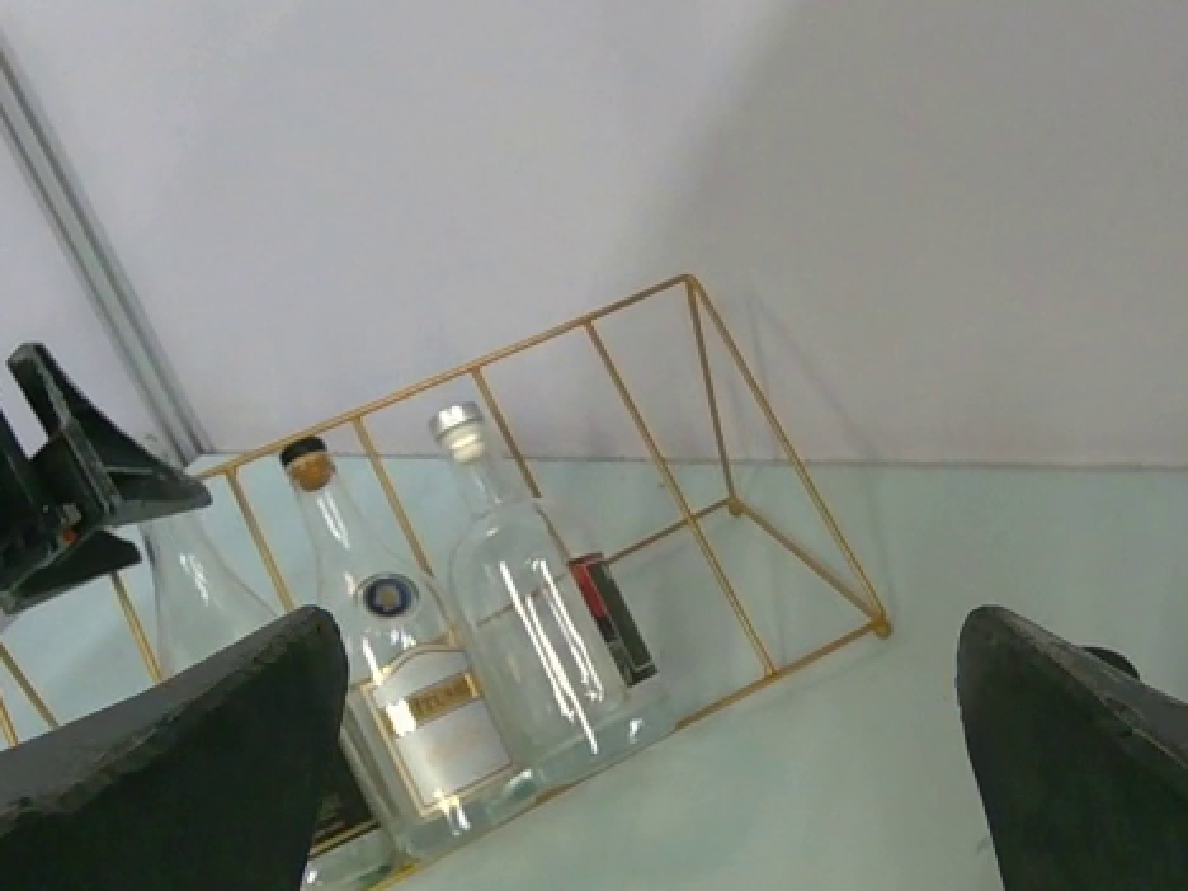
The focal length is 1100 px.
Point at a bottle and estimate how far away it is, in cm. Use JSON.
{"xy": [440, 775], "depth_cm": 59.8}
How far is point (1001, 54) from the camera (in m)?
0.718
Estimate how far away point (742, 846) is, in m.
0.625
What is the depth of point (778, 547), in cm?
84.6
